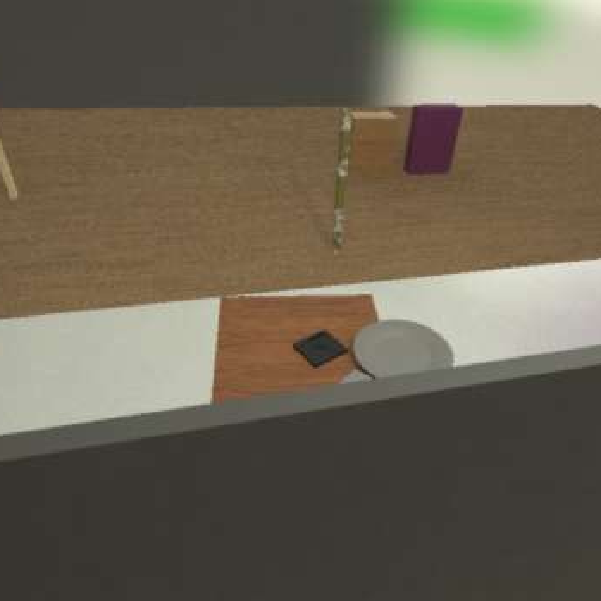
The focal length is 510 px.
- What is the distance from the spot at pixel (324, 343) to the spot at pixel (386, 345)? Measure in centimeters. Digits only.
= 13.0
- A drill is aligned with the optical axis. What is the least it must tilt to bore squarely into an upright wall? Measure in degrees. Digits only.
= 36
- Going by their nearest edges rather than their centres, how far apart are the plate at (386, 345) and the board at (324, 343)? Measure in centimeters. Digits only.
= 1.1
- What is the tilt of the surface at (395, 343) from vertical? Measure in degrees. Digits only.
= 88
